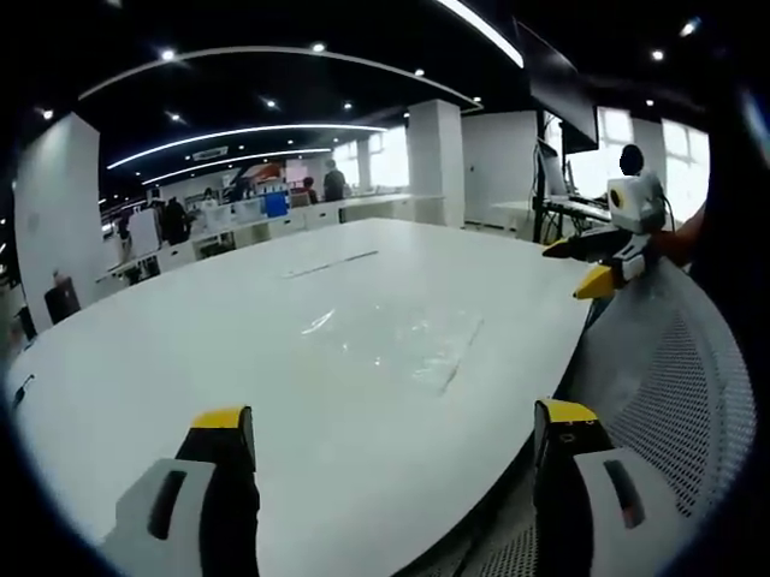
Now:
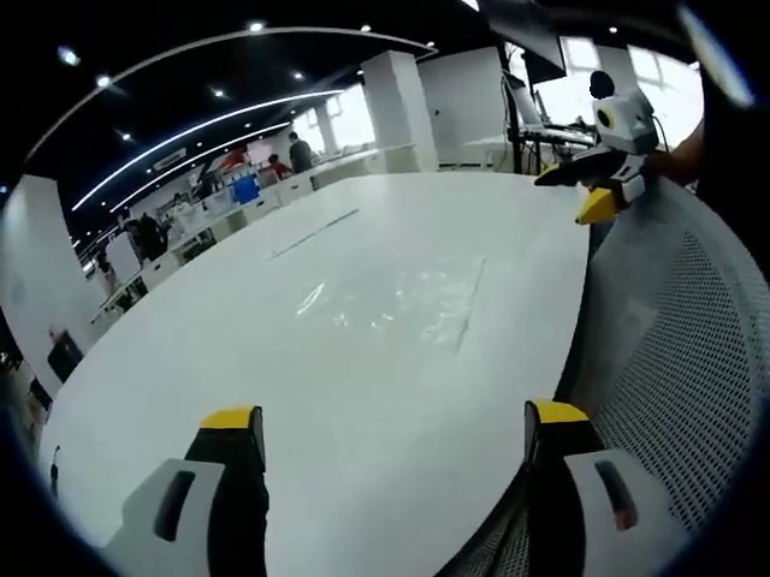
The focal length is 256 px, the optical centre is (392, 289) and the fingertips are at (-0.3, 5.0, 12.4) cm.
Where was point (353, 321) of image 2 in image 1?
[352, 351]
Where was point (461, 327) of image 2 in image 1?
[449, 375]
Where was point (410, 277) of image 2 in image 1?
[413, 322]
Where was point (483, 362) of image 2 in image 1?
[463, 408]
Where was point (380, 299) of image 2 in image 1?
[381, 337]
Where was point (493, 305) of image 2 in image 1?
[483, 361]
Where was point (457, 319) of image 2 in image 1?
[448, 367]
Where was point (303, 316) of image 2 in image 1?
[306, 337]
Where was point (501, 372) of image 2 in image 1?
[477, 420]
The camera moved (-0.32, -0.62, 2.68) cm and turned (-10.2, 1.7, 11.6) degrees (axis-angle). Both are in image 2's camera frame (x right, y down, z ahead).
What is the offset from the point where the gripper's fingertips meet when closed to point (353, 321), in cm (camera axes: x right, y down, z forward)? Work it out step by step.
Same point in image 1: (352, 351)
Lens distortion: small
With the camera's turn undone = (352, 351) rotated by (10.2, -1.7, -11.6) degrees = (354, 312)
Disparity in y = 312 - 321 = -9 px, too small to triangulate
Depth ≈ 31.0 cm
Right of the camera ≈ -4.9 cm
Down from the camera ≈ 3.9 cm
From the fingertips = (right, down, depth) - fingertips = (-4.9, 3.9, 31.0) - (-0.3, 5.0, 12.4) = (-4.6, -1.1, 18.6) cm
Is that point where the fingertips would close? no
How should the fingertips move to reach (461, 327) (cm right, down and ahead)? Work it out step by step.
Same point in image 1: (449, 375)
Lens distortion: too large to triangulate
Depth ≈ 26.0 cm
Right of the camera ≈ 7.2 cm
Down from the camera ≈ 4.0 cm
From the fingertips = (right, down, depth) - fingertips = (7.2, 4.0, 26.0) - (-0.3, 5.0, 12.4) = (7.5, -1.0, 13.6) cm
Is that point where the fingertips would close? no
